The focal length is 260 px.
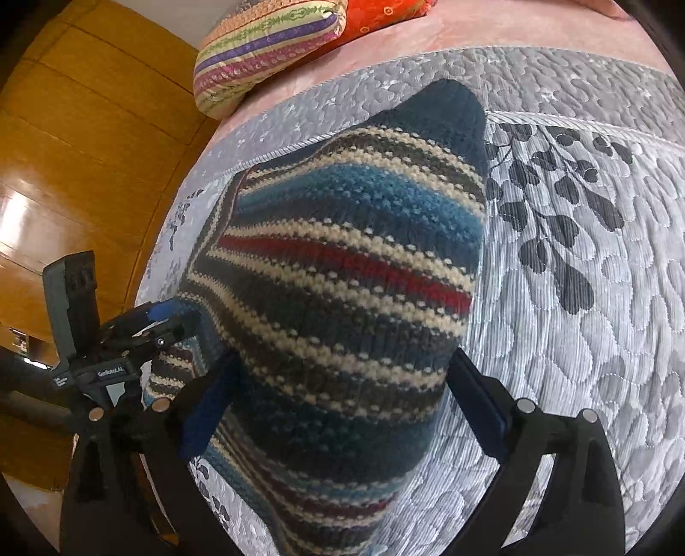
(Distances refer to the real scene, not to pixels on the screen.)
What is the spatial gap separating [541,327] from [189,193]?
0.637 m

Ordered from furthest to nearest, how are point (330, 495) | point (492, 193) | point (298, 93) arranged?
point (298, 93) → point (492, 193) → point (330, 495)

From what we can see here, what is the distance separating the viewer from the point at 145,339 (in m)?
0.147

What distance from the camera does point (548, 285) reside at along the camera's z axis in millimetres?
109

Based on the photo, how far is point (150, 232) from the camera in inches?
52.12

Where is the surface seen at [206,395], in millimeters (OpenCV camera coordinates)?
(-49, 41, 78)

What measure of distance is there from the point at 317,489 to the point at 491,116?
25.9 centimetres

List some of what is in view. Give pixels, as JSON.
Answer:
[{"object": "quilted bedspread", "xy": [600, 299]}]

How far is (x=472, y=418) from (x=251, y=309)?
10.2cm

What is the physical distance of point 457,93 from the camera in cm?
11.7

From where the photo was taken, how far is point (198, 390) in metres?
0.078

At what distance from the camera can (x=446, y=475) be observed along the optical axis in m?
0.107

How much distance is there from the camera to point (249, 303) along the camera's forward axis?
11.4 centimetres

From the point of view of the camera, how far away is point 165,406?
0.065m

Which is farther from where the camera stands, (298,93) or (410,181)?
(298,93)

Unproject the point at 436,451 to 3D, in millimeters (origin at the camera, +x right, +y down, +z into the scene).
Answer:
(52, 94, 116)

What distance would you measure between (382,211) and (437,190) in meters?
0.026

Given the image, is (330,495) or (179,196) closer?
(330,495)
